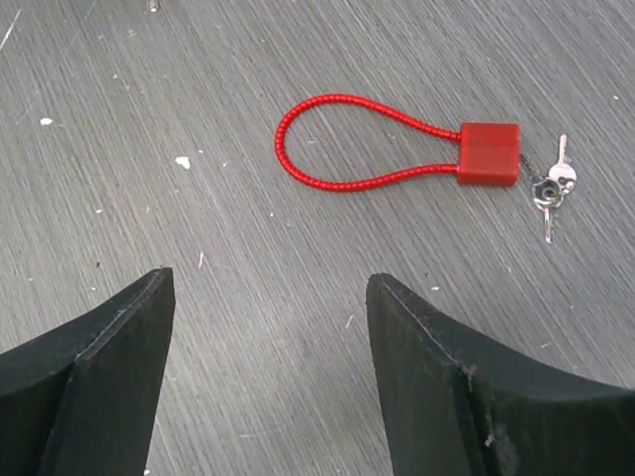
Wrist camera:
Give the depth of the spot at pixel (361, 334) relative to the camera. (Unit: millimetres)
~300 millimetres
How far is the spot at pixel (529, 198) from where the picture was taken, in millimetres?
~308 millimetres
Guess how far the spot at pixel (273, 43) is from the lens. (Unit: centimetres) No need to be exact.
~34 centimetres
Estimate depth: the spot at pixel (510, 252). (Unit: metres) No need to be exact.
~0.30 metres
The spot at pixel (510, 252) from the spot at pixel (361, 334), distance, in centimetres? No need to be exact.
~9 centimetres
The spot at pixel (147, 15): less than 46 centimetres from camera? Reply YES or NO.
YES
